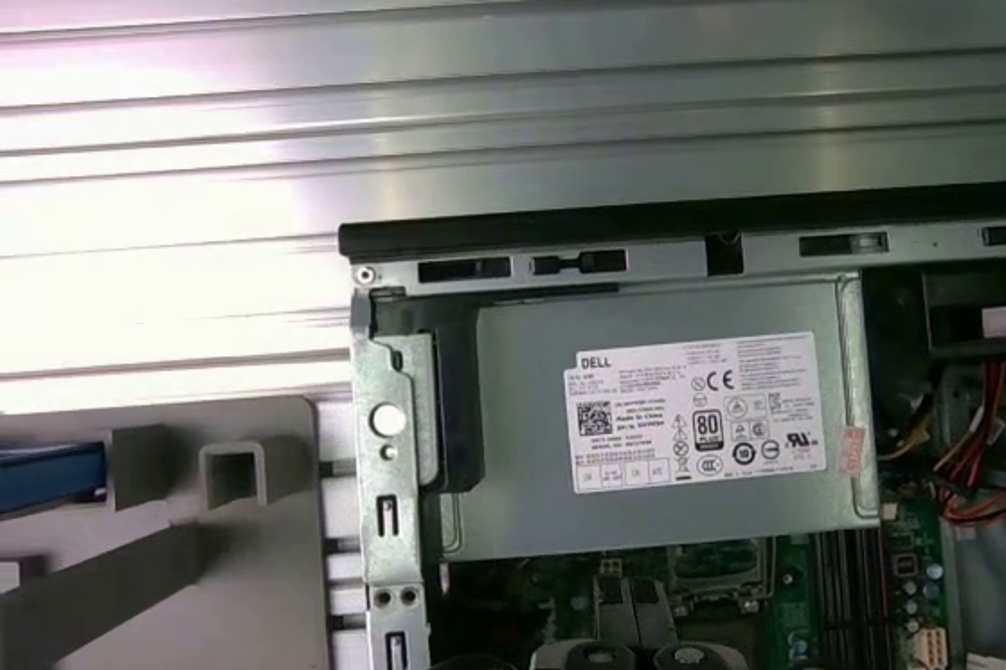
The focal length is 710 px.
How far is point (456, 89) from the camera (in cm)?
38.0
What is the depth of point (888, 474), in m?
0.357
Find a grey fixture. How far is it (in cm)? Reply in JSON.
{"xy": [197, 525], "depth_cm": 36.2}
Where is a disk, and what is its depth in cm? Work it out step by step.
Position in the image: (45, 470)
Endpoints: (50, 448), (55, 505)
Size in the image = sqrt((55 - 50)^2 + (505 - 448)^2) = 57 px
Real size: about 2.4 cm
Depth = focal length * real size / size in the image = 710 * 2.4 / 57 = 29.9 cm
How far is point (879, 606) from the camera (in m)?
0.350
